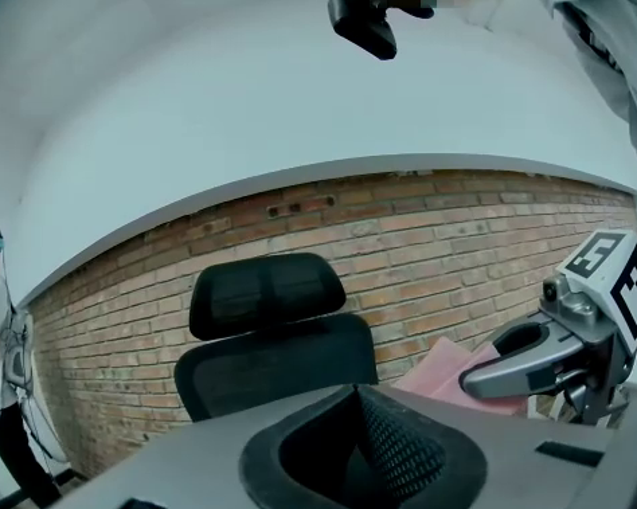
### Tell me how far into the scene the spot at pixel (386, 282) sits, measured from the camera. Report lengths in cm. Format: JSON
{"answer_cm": 63.7}

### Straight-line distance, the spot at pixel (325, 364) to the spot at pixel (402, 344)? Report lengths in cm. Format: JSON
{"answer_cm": 27.4}

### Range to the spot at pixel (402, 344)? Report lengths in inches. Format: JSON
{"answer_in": 23.1}

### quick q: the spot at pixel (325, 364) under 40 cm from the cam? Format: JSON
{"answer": false}

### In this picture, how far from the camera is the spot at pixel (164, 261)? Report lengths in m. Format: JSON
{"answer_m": 0.718}

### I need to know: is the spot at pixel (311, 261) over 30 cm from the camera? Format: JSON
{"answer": true}

